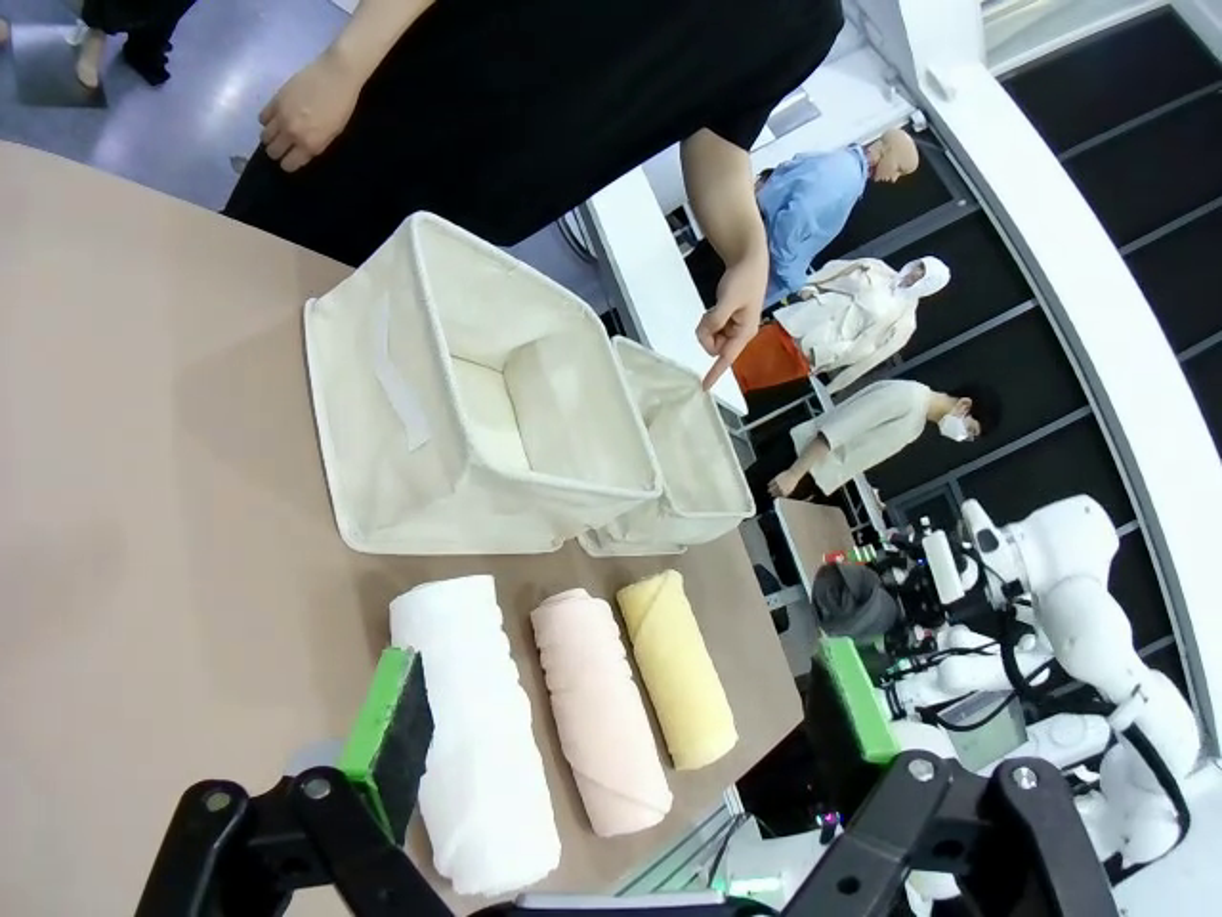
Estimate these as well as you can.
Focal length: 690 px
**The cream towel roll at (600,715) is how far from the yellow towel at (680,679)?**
17.0 centimetres or so.

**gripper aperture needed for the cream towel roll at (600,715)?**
Maybe 7.3 centimetres.

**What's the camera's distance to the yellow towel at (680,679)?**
69.5 centimetres from the camera.

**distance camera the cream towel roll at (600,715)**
54.7 centimetres from the camera.

